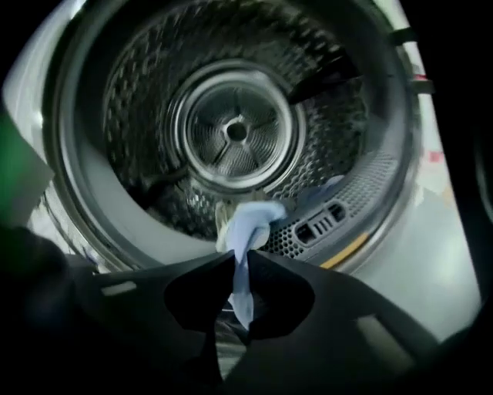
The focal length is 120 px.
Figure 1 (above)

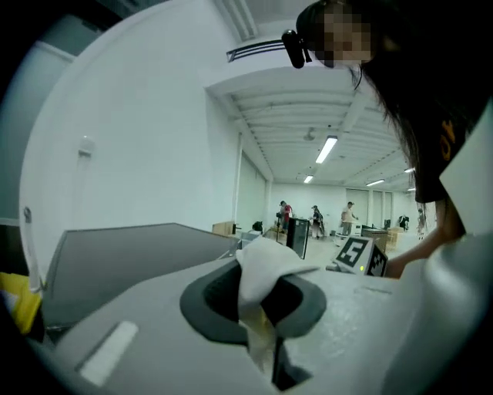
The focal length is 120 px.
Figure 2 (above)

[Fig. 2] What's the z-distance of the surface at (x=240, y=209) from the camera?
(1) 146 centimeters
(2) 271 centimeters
(2)
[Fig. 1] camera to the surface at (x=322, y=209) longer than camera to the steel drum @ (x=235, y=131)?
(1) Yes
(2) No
(2)
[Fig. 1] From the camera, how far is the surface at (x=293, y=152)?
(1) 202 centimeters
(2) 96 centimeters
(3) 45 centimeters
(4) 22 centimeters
(3)
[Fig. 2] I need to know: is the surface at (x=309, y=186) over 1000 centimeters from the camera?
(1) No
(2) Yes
(1)
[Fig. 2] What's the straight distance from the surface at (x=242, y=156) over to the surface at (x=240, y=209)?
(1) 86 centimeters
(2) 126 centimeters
(2)
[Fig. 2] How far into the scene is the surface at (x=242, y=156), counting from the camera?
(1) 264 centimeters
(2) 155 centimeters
(1)
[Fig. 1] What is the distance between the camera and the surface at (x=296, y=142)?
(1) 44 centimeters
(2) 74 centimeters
(1)
